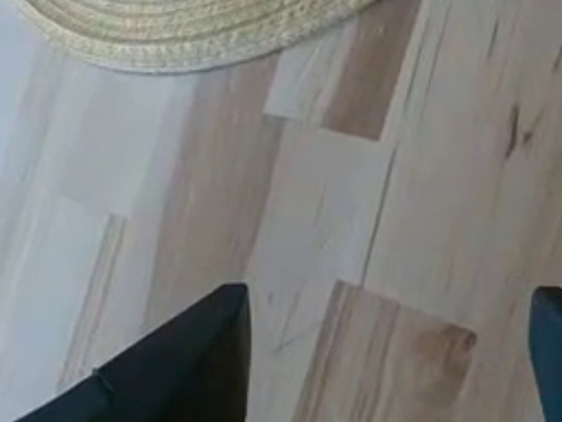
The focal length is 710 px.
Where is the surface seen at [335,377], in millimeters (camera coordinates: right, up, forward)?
(15, -45, 193)

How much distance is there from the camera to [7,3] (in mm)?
323

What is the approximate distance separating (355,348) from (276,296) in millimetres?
31

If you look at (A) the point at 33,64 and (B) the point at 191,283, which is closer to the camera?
(B) the point at 191,283

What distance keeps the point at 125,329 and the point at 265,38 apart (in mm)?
108

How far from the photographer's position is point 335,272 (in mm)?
198

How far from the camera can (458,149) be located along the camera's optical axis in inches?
7.08

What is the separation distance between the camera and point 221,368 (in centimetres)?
8.6

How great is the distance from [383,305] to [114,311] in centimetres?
10.5

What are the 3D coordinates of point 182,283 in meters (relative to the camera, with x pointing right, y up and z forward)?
(-0.031, -0.023, 0.232)

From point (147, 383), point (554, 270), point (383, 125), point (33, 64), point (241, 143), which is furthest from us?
point (33, 64)

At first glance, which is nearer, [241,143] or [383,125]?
[383,125]

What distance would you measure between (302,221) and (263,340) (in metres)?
0.037

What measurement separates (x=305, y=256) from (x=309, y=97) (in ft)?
0.157

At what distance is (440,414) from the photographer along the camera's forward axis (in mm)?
173

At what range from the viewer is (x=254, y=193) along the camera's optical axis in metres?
0.219

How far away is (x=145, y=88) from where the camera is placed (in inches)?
10.15

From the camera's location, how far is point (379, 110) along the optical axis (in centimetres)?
19.6

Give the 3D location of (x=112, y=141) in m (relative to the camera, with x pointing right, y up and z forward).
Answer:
(-0.061, 0.026, 0.264)

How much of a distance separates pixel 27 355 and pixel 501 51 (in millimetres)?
204

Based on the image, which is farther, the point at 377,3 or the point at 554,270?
the point at 377,3

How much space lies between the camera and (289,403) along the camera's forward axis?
0.201 m

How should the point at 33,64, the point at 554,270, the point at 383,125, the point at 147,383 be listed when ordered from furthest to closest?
1. the point at 33,64
2. the point at 383,125
3. the point at 554,270
4. the point at 147,383
